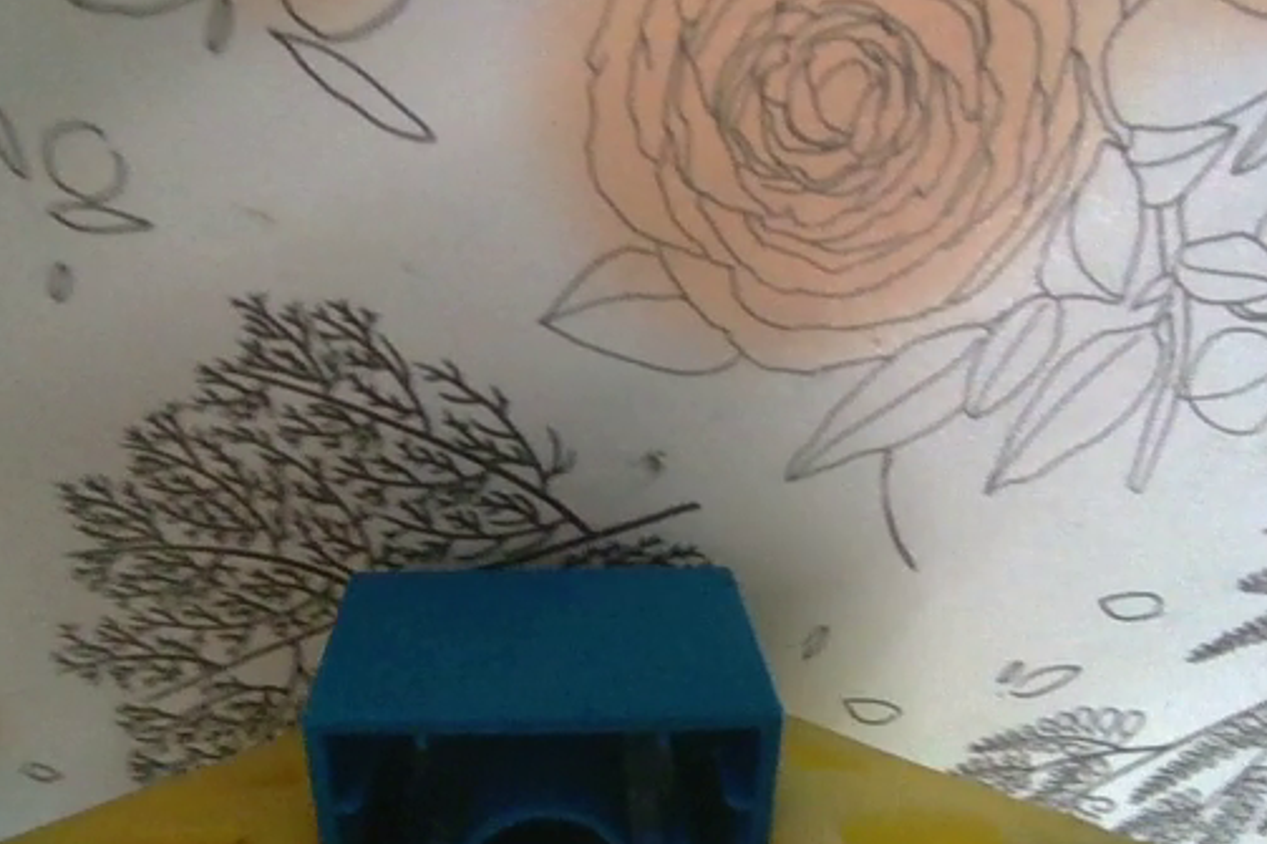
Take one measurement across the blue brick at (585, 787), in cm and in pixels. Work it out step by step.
Real span ≈ 3.2 cm
Opposite edges: (313, 787), (774, 787)
Span in the image = 774 - 313 = 461 px
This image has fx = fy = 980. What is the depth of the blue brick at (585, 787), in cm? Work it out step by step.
Distance from the camera = focal length · real span / span in the image = 980 · 3.2 / 461 = 6.8 cm
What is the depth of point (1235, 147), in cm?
7.4
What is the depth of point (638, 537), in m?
0.085
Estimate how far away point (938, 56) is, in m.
0.071
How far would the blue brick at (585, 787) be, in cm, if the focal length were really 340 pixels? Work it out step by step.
Distance from the camera = focal length · real span / span in the image = 340 · 3.2 / 461 = 2.4 cm
